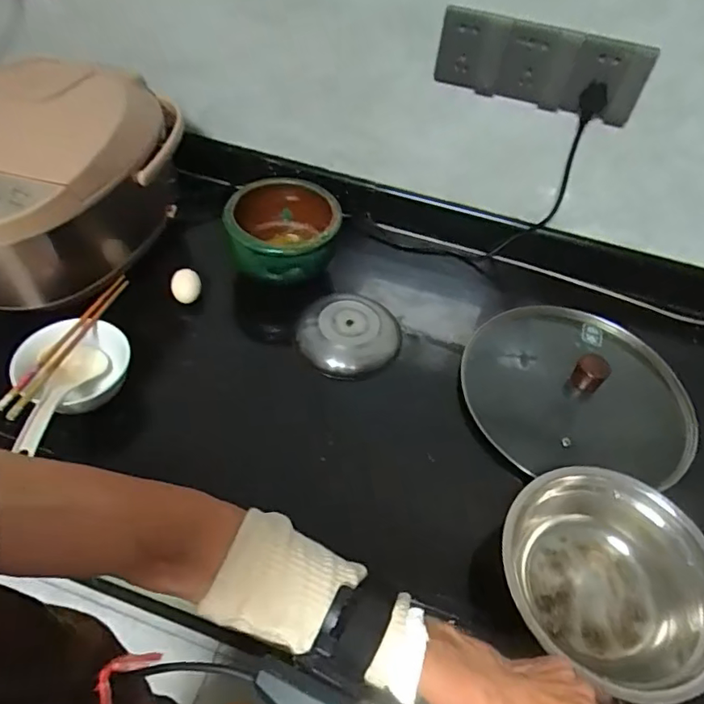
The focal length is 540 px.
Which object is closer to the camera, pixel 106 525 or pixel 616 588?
pixel 106 525

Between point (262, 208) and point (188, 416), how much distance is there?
1.145ft

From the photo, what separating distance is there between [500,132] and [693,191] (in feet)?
0.90

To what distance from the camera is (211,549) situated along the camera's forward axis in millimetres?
320

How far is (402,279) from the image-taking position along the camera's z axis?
93.9 cm

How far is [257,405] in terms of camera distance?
0.71 meters

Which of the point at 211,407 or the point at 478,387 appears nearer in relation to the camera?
the point at 211,407

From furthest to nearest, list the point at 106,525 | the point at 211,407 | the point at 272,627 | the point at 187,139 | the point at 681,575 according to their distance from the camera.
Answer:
1. the point at 187,139
2. the point at 211,407
3. the point at 681,575
4. the point at 272,627
5. the point at 106,525

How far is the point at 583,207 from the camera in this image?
800mm

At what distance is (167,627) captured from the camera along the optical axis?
3.895 feet

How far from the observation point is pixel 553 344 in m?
0.82

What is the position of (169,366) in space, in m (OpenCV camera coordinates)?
(-0.248, 0.019, 0.732)

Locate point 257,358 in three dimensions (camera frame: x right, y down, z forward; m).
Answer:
(-0.133, 0.009, 0.755)

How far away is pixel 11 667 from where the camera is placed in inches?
9.84

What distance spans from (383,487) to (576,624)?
0.792ft

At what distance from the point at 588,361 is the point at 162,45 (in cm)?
83.2

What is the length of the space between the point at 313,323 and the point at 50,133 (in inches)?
27.24

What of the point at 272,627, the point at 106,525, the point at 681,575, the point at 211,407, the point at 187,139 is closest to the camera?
the point at 106,525

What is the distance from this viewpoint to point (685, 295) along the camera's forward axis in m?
0.83

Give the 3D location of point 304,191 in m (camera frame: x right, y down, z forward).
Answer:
(-0.072, -0.243, 0.814)

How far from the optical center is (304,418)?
2.236 feet

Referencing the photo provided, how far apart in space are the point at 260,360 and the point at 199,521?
17.38 inches

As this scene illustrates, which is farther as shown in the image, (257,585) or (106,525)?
(257,585)
